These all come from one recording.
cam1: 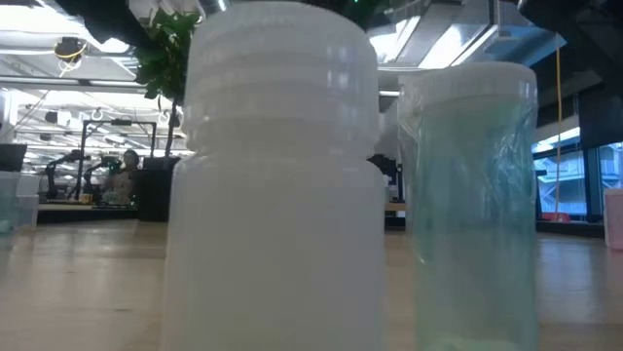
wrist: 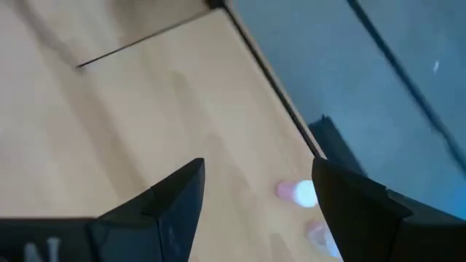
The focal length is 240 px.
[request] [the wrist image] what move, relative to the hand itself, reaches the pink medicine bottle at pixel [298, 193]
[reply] 5.5 cm right, 8.6 cm down, 10.2 cm forward
